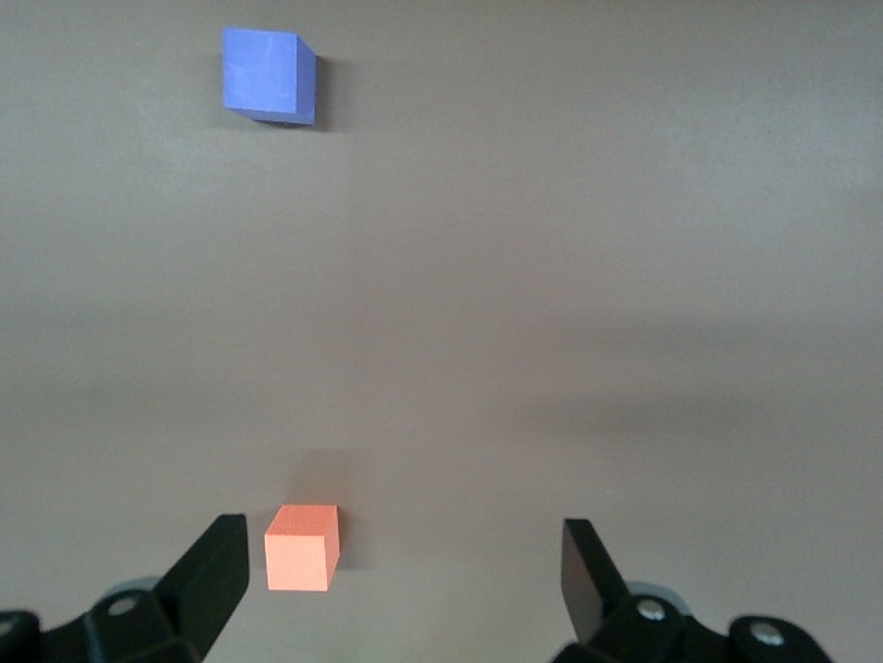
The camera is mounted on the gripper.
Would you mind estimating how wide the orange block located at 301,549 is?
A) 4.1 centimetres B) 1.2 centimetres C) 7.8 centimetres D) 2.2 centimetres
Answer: C
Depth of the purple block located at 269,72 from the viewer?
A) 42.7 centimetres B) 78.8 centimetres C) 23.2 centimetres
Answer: A
